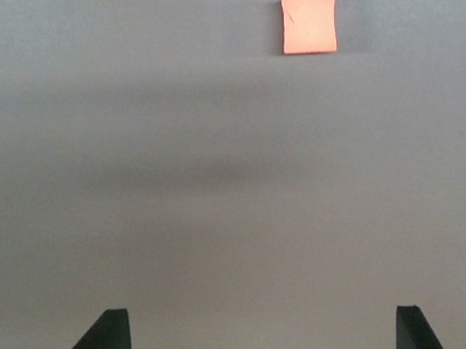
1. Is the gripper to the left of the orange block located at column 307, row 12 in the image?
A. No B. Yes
B. Yes
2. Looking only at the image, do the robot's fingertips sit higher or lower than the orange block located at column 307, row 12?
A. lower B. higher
A. lower
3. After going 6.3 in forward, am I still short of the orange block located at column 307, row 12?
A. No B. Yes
B. Yes
